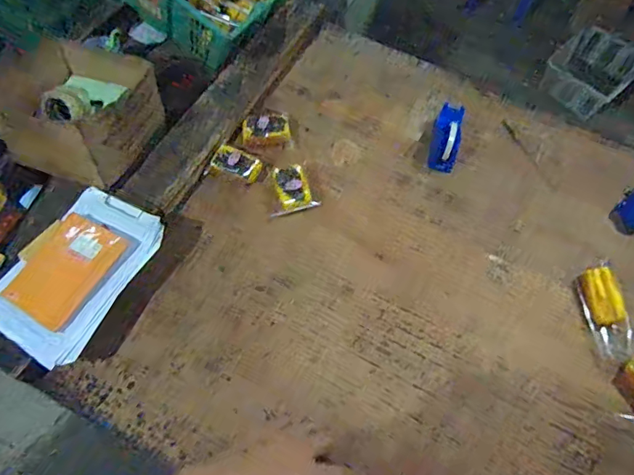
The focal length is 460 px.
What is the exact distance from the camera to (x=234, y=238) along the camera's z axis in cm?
105.6

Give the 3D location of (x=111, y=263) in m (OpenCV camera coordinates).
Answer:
(-0.412, 0.051, 0.918)

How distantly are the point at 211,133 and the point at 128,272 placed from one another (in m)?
0.401

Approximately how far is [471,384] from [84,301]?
77.4 cm

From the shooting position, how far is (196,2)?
120.8cm

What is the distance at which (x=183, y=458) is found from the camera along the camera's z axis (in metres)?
0.829

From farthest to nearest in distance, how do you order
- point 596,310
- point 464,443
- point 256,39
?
point 256,39
point 596,310
point 464,443

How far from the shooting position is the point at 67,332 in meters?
0.855

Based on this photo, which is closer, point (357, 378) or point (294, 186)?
point (357, 378)

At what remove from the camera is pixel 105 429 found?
2.773ft

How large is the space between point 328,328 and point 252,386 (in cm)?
19.3

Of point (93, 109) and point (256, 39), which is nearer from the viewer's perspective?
point (93, 109)

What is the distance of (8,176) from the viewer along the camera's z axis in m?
1.004

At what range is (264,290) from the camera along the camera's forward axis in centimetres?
100.7

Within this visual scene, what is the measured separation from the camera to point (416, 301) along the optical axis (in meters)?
1.020

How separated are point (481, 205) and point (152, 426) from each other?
86.5 centimetres

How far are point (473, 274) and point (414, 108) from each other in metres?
0.487

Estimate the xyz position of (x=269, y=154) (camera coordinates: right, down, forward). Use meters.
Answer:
(-0.116, -0.203, 1.128)

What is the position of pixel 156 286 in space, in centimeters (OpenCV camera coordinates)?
(-34.1, 10.4, 97.3)

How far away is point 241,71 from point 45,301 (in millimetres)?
748

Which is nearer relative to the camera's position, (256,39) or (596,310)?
(596,310)

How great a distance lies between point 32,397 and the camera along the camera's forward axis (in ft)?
2.758

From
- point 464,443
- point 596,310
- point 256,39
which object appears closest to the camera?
point 464,443
